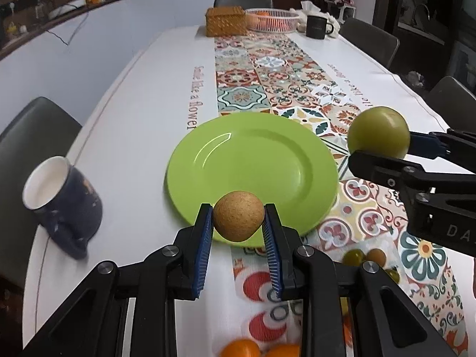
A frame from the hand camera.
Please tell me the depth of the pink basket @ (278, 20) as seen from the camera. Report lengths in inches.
around 29.8 inches

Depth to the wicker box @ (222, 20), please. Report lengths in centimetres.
around 72.4 centimetres

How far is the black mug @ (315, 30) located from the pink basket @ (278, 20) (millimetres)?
around 158 millimetres

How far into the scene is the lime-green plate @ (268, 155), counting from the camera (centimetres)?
around 30.7 centimetres

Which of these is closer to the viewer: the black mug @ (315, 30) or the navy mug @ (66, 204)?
the navy mug

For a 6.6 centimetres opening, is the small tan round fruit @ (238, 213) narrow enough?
yes

